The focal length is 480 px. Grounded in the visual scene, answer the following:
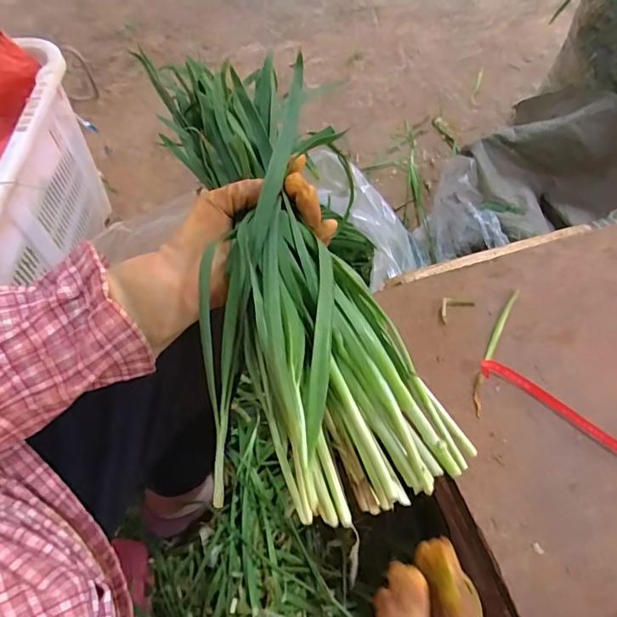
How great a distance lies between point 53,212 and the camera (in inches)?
30.63

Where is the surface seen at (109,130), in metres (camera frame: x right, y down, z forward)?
(-0.465, -0.416, 1.114)

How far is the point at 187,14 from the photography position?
1.336 m

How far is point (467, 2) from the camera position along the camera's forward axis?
4.971 ft

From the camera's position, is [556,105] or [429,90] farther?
[429,90]

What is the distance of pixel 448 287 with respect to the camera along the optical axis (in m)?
0.506

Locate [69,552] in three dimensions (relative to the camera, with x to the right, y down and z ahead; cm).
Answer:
(-16.4, 16.7, 32.7)

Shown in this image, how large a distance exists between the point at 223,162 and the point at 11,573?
0.326 metres

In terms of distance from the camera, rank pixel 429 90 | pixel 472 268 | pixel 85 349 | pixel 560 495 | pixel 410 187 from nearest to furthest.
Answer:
pixel 85 349 → pixel 560 495 → pixel 472 268 → pixel 410 187 → pixel 429 90

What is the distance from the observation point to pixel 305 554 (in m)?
0.590

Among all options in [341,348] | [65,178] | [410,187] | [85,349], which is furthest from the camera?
[410,187]

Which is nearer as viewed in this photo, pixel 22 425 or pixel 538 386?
pixel 22 425

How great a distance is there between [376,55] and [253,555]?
1.320 m

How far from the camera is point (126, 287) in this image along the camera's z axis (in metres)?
0.343

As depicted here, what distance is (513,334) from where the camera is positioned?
0.476m

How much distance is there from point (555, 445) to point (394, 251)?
0.415m

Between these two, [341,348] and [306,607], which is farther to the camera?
[306,607]

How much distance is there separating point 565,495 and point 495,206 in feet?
1.935

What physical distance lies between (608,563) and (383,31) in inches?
58.78

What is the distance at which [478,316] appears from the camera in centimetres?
48.8

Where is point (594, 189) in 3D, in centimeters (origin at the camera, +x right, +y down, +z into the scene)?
(50.7, -21.0, 84.6)

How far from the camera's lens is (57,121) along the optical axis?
30.35 inches

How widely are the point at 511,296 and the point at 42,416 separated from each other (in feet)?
1.448
